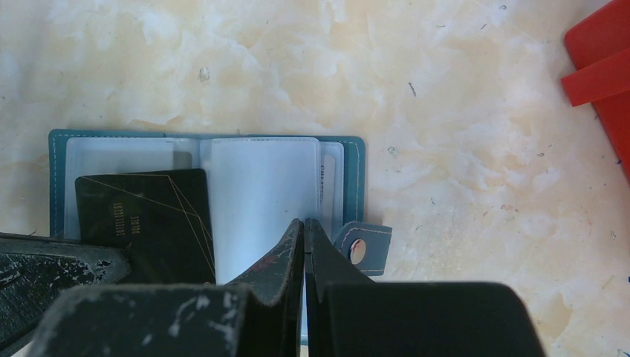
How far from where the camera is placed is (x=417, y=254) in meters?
0.155

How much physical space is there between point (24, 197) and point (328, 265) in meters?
0.188

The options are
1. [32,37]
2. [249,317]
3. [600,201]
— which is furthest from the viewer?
[32,37]

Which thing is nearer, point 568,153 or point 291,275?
point 291,275

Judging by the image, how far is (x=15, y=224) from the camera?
17.8cm

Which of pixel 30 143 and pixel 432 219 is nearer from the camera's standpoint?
pixel 432 219

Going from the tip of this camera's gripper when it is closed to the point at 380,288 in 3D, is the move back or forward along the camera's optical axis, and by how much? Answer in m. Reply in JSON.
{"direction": "back", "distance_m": 0.115}

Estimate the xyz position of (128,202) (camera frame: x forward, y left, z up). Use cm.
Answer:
(14.6, 8.6, -1.0)

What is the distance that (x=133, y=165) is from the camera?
0.154 m

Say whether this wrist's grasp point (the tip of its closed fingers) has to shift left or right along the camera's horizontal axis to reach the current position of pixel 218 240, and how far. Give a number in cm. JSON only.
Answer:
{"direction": "left", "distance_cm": 4.3}

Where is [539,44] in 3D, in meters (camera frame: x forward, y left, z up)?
(0.148, -0.105, 0.063)

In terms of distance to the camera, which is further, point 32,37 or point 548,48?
point 32,37

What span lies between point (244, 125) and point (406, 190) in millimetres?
87

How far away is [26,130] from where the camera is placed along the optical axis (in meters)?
0.176

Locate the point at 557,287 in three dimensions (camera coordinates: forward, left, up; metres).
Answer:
(0.149, -0.114, -0.050)

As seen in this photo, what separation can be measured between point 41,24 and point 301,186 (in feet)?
0.558

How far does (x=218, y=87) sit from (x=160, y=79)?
0.106ft

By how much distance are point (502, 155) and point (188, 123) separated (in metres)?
0.156

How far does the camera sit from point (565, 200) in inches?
5.82

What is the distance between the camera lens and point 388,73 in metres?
0.155

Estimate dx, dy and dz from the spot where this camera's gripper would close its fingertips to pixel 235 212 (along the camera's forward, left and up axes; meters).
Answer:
(0.007, 0.035, 0.005)

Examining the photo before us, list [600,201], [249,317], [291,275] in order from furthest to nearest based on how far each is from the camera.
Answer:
[600,201] → [291,275] → [249,317]

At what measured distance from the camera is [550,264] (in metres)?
0.149

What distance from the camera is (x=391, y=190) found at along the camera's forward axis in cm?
15.6

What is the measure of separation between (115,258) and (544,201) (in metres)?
0.196

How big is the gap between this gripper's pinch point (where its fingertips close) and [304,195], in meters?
0.014

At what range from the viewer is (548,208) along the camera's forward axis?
0.149m
